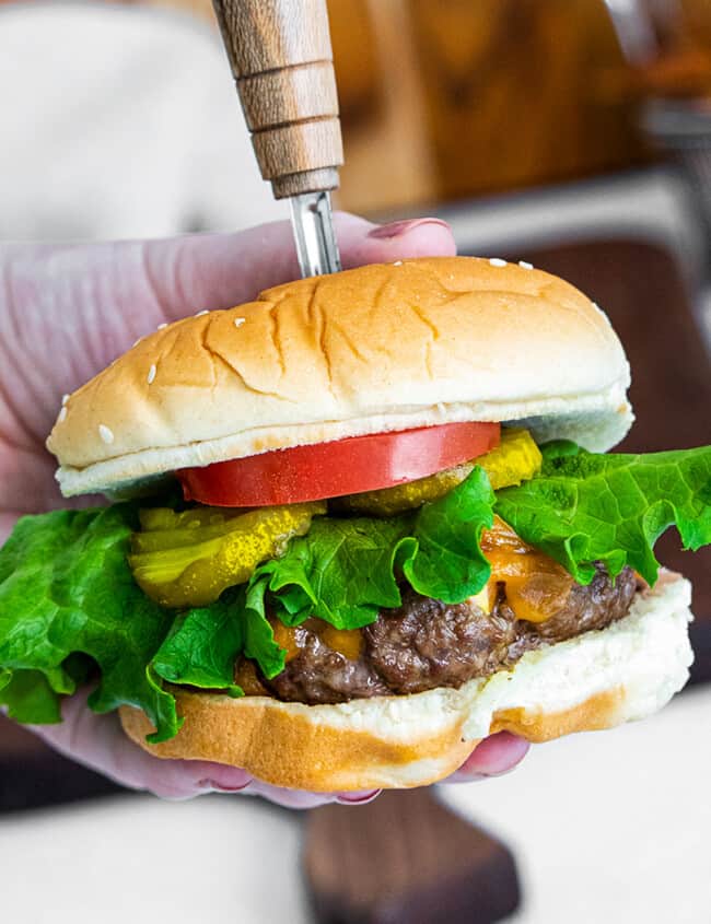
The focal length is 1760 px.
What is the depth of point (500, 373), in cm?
30.9
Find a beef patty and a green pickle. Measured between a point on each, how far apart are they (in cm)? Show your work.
Beef patty: pixel (436, 642), depth ≈ 31.8 cm
Green pickle: pixel (441, 483), depth ≈ 31.8 cm
Difference in the image plane ≈ 2.9 cm
Depth difference = 31.8 − 31.8 = 0.0 cm
Total distance = √(difference in the image plane² + depth difference²) = √(2.9² + 0.0²) = 2.9 cm
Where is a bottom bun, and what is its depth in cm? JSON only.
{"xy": [440, 712], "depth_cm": 31.7}
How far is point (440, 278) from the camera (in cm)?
32.5
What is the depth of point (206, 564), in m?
0.32
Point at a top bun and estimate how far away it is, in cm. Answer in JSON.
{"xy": [349, 371], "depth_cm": 30.7}
